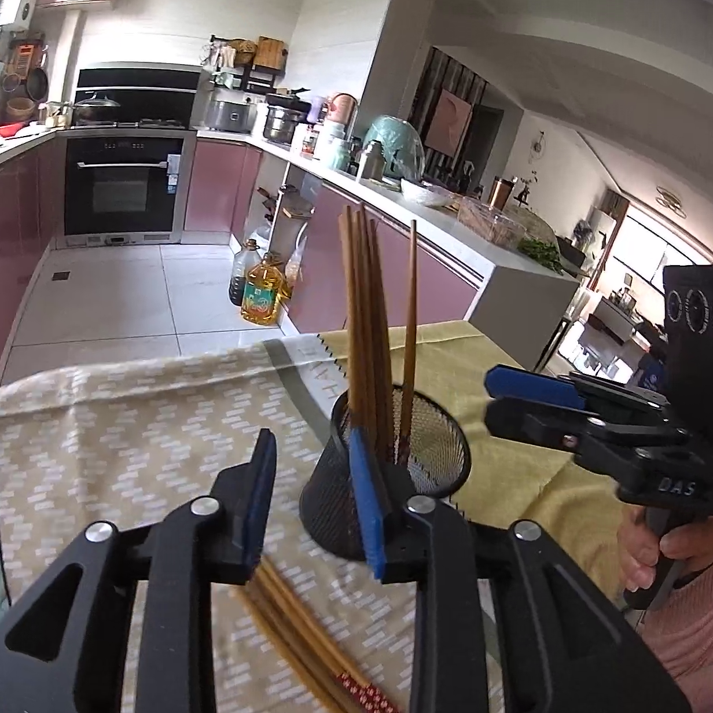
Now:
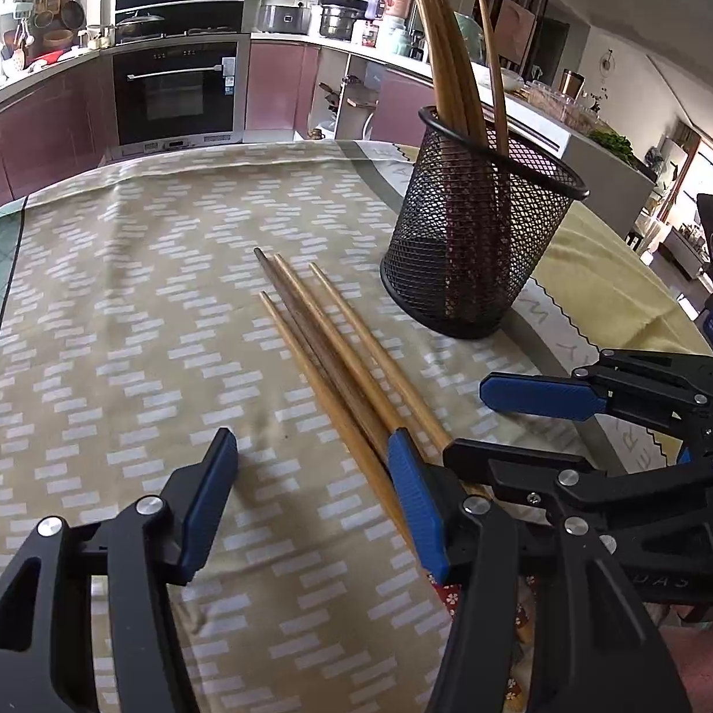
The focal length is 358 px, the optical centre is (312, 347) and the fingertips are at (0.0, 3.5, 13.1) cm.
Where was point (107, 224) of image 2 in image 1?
[71, 456]
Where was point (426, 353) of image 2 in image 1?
[333, 580]
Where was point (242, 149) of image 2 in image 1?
[180, 365]
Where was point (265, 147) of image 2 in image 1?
[201, 356]
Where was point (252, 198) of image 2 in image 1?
[191, 428]
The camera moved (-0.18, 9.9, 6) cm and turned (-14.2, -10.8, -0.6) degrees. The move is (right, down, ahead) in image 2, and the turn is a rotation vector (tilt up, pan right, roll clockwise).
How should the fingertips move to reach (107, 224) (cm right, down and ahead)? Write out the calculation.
Match in image 1: (71, 456)
Lens distortion: too large to triangulate
Estimated depth ≈ 19.0 cm
Right of the camera ≈ -13.0 cm
Down from the camera ≈ -7.8 cm
From the fingertips = (right, down, depth) − fingertips = (-13.0, -7.8, 19.0) − (0.0, 3.5, 13.1) = (-13.0, -11.3, 5.9) cm
Between the fingers? no
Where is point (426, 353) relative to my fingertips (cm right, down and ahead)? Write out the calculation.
Match in image 1: (333, 580)
Lens distortion: too large to triangulate
Estimated depth ≈ 16.7 cm
Right of the camera ≈ 5.5 cm
Down from the camera ≈ 0.3 cm
From the fingertips = (right, down, depth) − fingertips = (5.5, 0.3, 16.7) − (0.0, 3.5, 13.1) = (5.5, -3.2, 3.6) cm
Between the fingers? no
